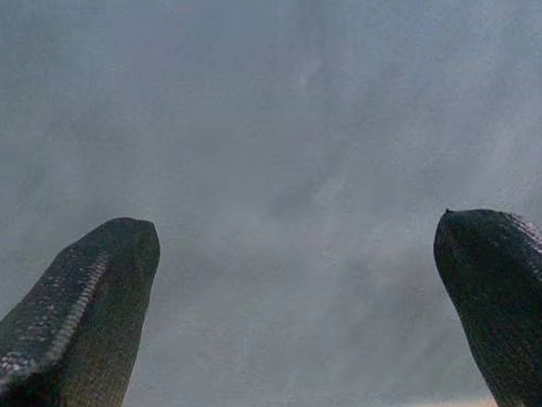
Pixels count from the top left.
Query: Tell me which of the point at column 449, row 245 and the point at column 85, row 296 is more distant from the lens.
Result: Of the point at column 449, row 245 and the point at column 85, row 296, the camera is farther from the point at column 449, row 245.
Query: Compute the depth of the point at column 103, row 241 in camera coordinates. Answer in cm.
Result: Relative to the camera, the point at column 103, row 241 sits at a depth of 8.3 centimeters.
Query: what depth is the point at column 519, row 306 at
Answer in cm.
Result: The point at column 519, row 306 is at a depth of 7.2 centimeters.
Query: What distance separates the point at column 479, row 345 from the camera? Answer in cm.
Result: Along the camera's viewing axis, the point at column 479, row 345 is 8.5 centimeters out.
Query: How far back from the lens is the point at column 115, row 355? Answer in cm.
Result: In camera coordinates, the point at column 115, row 355 has a depth of 7.8 centimeters.
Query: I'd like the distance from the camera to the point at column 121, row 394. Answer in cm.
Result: From the lens, the point at column 121, row 394 is about 8.4 centimeters away.
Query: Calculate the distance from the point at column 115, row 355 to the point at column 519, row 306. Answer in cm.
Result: A string stretched from the point at column 115, row 355 to the point at column 519, row 306 would measure 6.7 centimeters.
